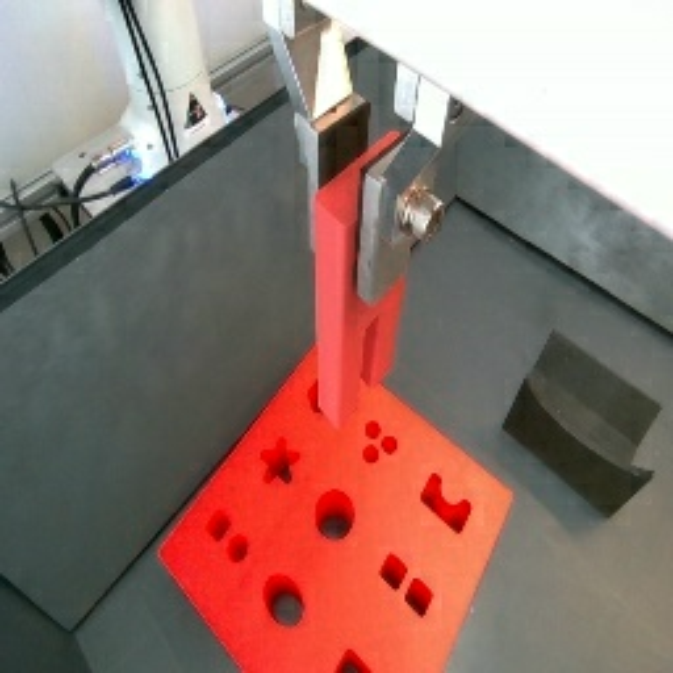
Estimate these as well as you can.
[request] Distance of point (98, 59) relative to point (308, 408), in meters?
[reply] 0.714 m
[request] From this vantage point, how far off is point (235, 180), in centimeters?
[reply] 45.7 cm
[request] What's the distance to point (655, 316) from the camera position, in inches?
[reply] 20.3 in
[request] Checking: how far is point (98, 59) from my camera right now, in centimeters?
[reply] 77.9 cm
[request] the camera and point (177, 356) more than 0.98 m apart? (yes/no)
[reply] no
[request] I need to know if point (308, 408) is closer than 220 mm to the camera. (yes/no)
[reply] no
